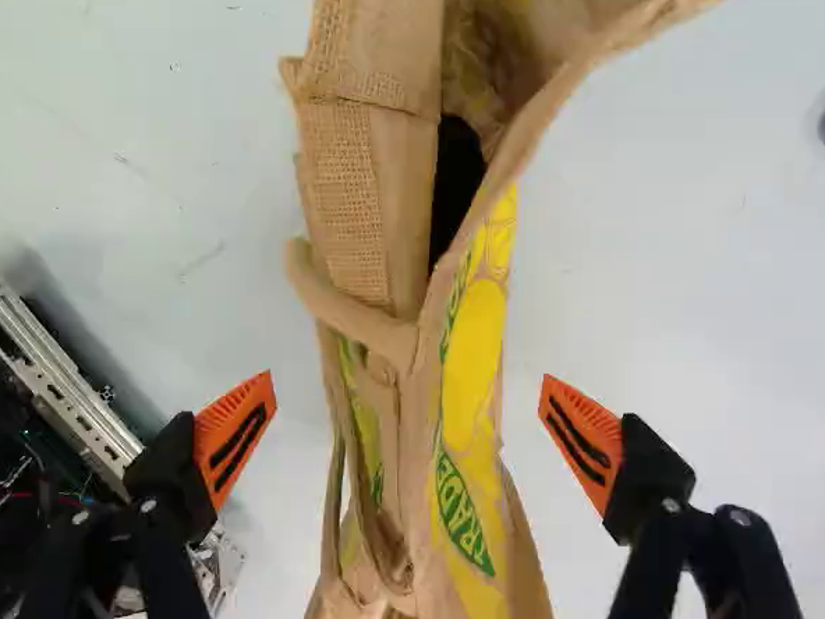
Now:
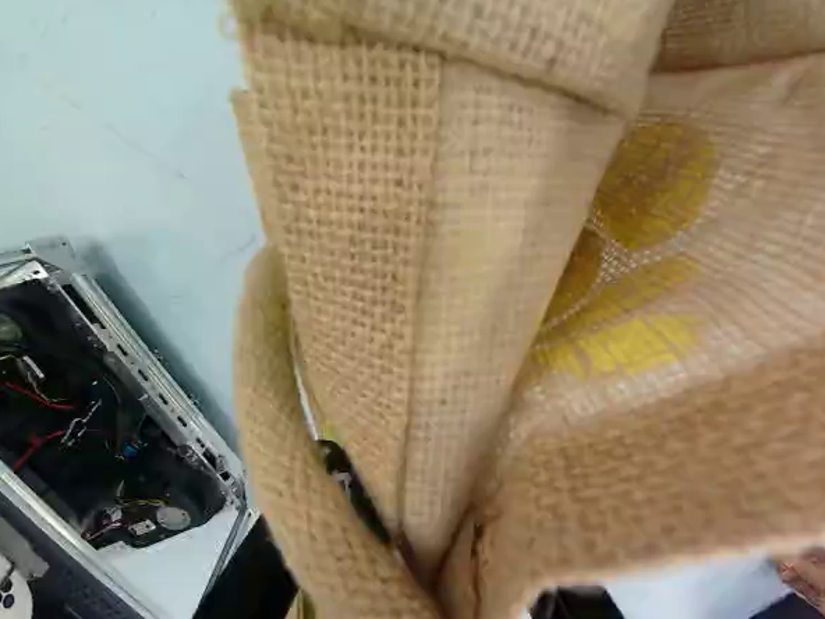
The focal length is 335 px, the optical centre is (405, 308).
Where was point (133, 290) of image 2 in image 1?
[75, 310]
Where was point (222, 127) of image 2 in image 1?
[169, 89]
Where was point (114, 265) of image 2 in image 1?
[50, 277]
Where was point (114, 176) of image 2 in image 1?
[38, 162]
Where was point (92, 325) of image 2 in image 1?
[13, 362]
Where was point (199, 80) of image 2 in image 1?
[135, 20]
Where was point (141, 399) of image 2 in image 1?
[82, 454]
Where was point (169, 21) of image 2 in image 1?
out of view
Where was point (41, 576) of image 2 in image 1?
out of view
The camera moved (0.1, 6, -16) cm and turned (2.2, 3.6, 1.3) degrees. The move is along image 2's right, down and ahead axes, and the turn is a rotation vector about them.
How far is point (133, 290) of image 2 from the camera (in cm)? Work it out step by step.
In image 1: (75, 310)
Lens distortion: small
With the camera's turn undone = (75, 310) rotated by (-2.2, -3.6, -1.3) degrees = (30, 332)
Parallax in x = 30 - 133 = -103 px
Pixels from centre = 30 - 405 = -375 px
Depth = (focal length * move right - pixels from centre * move ahead) / parallax = (335 * 0.1 - (-375) * (-16)) / (-103) = (33.5 - 6000) / (-103) = -5966.5 / (-103) = 57.9 cm
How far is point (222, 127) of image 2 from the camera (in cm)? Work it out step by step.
In image 1: (169, 89)
Lens distortion: small
With the camera's turn undone = (169, 89) rotated by (-2.2, -3.6, -1.3) degrees = (137, 103)
Parallax in x = 137 - 222 = -85 px
Pixels from centre = 137 - 405 = -268 px
Depth = (focal length * move right - pixels from centre * move ahead) / parallax = (335 * 0.1 - (-268) * (-16)) / (-85) = (33.5 - 4288) / (-85) = -4254.5 / (-85) = 50.1 cm
